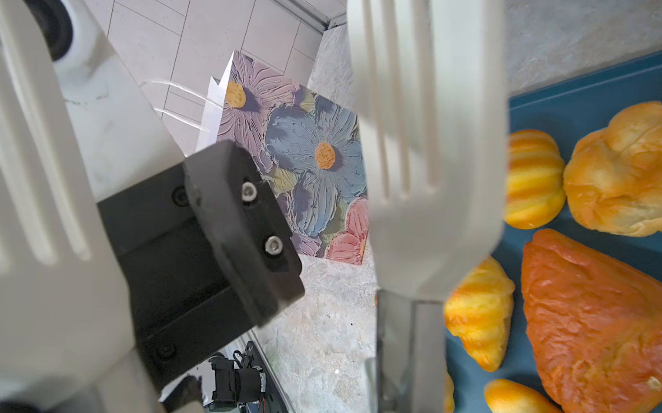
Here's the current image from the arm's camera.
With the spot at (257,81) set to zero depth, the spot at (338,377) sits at 110 mm.
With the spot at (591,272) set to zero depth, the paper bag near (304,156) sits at 144 mm.
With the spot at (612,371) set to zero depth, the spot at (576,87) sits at 86 mm.
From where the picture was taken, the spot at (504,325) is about 302 mm away.
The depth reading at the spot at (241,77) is 346 mm.
